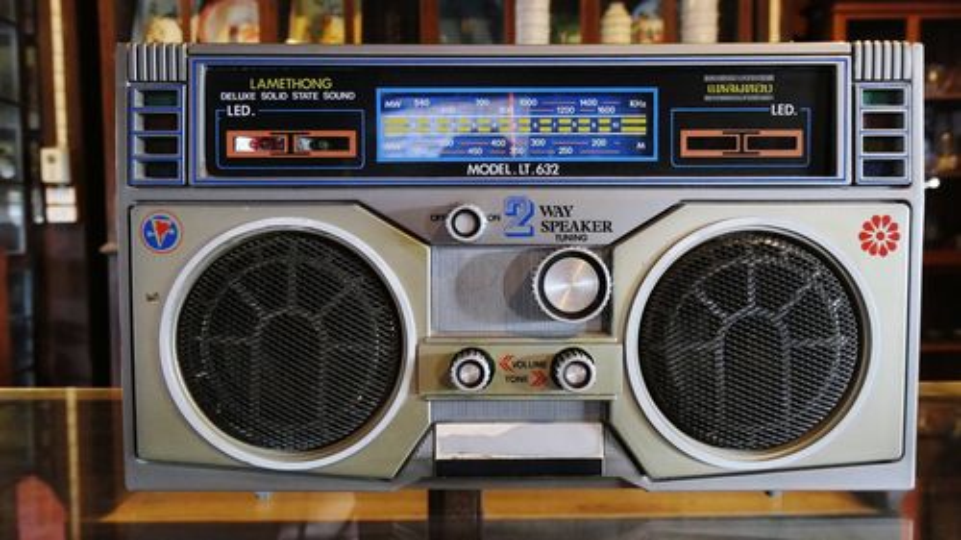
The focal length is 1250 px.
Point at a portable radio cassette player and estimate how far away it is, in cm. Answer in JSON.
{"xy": [521, 268], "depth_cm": 56.8}
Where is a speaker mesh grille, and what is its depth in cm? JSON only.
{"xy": [750, 341], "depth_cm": 56.7}
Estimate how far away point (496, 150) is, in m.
0.566
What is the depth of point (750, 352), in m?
0.568
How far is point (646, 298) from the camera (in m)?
0.564
